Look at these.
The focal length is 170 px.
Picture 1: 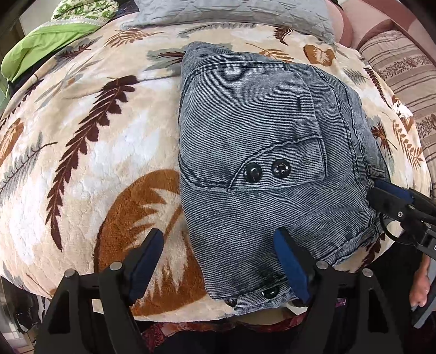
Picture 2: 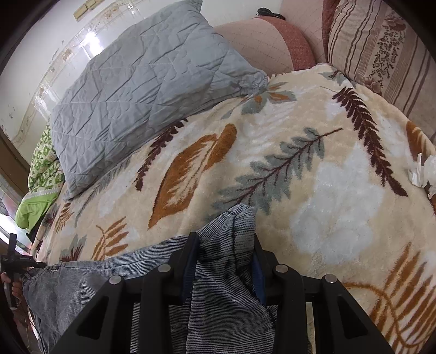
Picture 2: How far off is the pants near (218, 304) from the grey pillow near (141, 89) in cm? Around 36.8 cm
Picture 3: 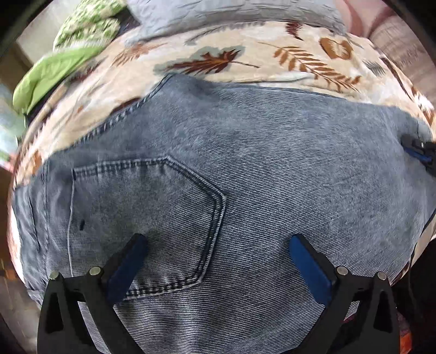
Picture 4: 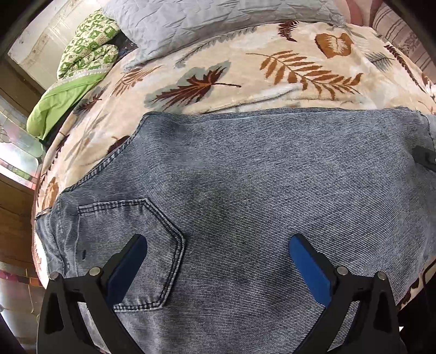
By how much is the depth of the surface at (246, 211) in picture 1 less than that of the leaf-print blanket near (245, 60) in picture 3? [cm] 7.9 cm
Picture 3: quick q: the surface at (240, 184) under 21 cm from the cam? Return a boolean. True
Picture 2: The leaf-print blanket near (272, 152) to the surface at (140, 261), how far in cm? Around 18.8 cm
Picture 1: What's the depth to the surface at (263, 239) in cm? Around 10.6 cm
